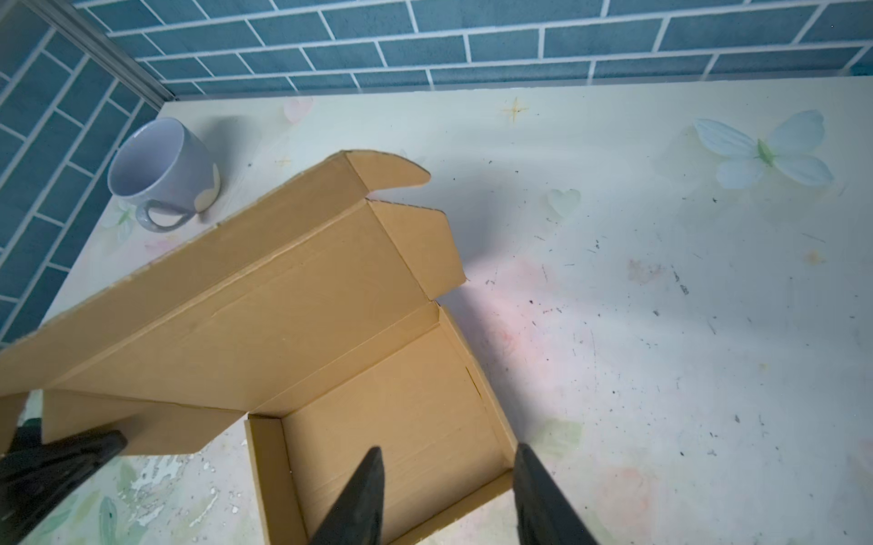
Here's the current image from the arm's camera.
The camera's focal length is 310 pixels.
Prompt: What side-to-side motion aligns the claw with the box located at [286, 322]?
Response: left by 9.8 centimetres

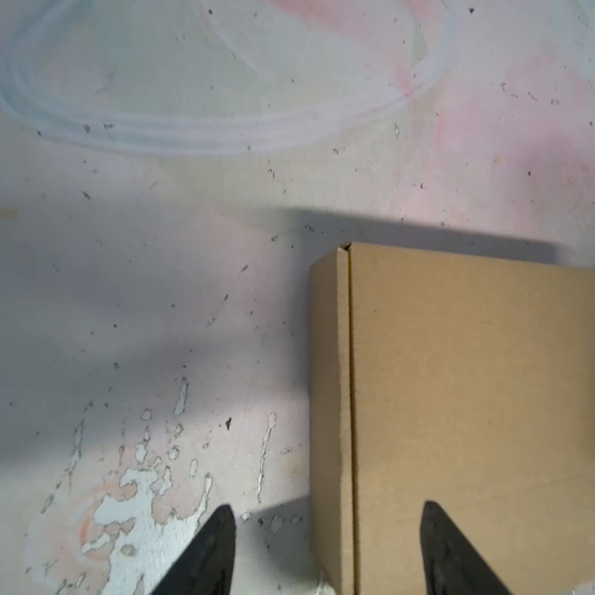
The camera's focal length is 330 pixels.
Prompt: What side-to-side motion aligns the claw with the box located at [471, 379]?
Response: right by 7.7 centimetres

